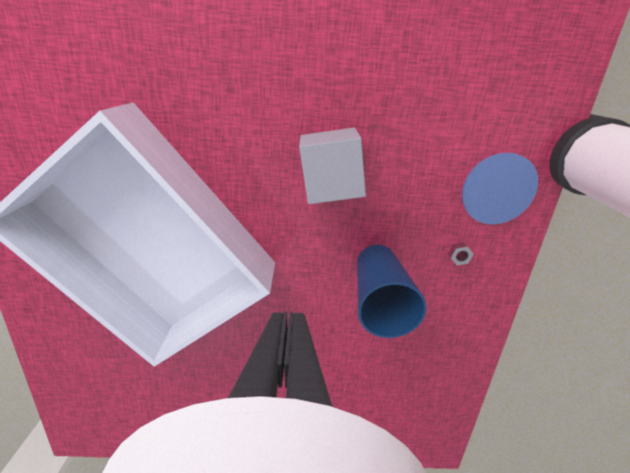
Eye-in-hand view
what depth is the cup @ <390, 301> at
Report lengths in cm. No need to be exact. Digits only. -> 47
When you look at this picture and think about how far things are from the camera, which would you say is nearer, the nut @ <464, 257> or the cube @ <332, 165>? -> cube
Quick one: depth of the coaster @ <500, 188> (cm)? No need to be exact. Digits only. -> 46
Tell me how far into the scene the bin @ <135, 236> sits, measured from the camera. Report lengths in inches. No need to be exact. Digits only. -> 19
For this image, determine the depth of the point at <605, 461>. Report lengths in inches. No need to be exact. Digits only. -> 79
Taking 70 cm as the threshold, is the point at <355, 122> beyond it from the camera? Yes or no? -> No.
